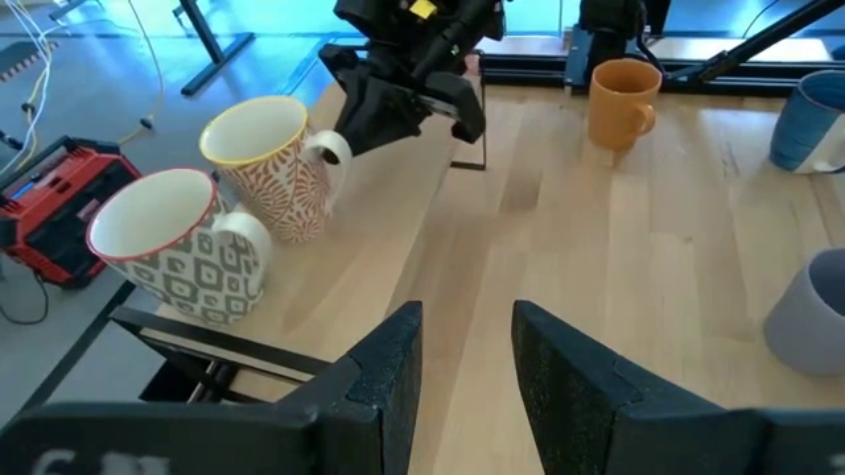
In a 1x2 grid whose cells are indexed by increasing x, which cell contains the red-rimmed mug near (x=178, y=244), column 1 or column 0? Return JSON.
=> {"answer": "column 0"}
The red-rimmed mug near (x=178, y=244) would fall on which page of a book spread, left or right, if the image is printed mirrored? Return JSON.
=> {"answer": "right"}
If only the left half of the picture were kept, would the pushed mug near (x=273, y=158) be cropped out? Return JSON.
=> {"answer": "no"}
